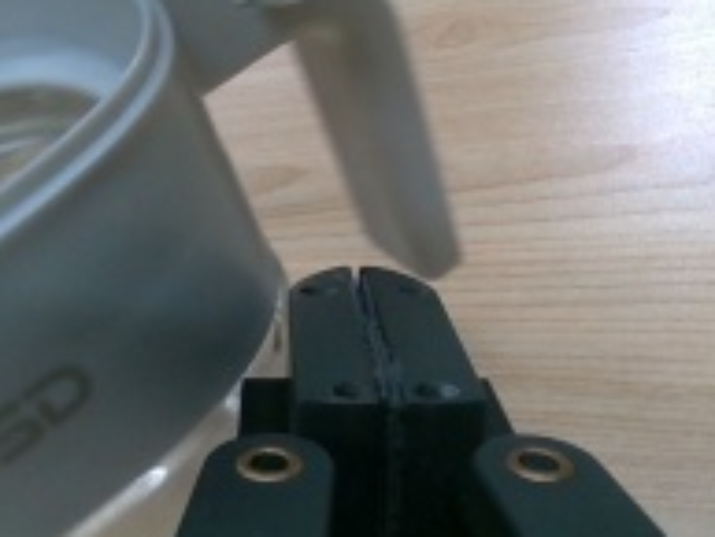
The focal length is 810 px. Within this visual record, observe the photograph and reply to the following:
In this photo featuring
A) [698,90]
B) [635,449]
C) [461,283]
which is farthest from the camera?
[698,90]

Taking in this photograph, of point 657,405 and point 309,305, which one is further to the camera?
point 657,405

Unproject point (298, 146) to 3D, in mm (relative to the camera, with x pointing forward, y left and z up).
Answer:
(226, 17, 34)

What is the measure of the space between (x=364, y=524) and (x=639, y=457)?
8.0 cm

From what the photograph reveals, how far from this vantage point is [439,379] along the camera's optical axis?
84 mm

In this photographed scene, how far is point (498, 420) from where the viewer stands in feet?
0.28

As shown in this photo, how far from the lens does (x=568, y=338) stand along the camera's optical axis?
0.17 m

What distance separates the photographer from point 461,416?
80 millimetres

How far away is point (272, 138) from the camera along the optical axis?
23.1 centimetres

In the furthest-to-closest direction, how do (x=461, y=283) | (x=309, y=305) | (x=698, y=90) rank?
(x=698, y=90) → (x=461, y=283) → (x=309, y=305)

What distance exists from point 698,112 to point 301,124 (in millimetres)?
103

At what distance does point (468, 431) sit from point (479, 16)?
0.19 metres

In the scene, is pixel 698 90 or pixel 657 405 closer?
pixel 657 405

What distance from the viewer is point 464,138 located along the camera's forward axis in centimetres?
21.3

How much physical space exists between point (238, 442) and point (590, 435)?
0.09 m

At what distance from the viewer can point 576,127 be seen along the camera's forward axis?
0.21 metres

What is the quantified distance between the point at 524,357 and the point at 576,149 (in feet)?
0.21

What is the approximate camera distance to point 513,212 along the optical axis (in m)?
0.19

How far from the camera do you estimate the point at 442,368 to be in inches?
3.42

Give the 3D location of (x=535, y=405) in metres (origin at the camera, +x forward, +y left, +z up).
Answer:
(0.156, -0.033, -0.026)

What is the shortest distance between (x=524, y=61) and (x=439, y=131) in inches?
1.40

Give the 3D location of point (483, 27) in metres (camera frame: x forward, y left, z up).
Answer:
(0.245, -0.037, 0.071)

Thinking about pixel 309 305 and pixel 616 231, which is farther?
pixel 616 231
